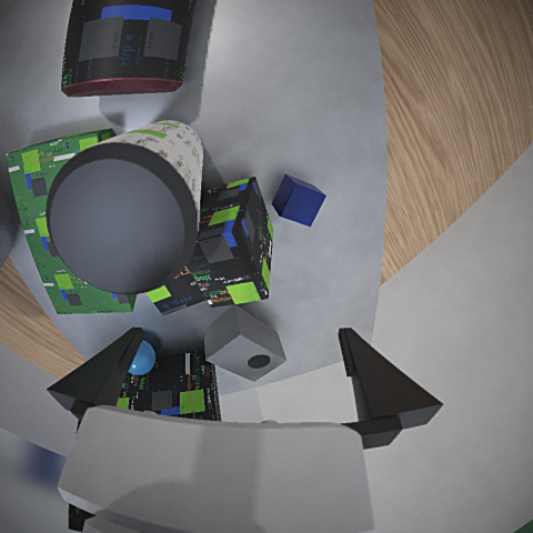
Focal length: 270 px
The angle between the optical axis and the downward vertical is 36 degrees.
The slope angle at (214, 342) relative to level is 90 degrees.
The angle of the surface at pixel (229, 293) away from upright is 74 degrees.
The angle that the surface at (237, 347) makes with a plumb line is 89 degrees.
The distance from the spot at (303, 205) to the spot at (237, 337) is 12.9 cm.
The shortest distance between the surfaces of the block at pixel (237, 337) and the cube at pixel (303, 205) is 11.0 cm.
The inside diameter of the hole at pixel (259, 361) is 2.4 cm.
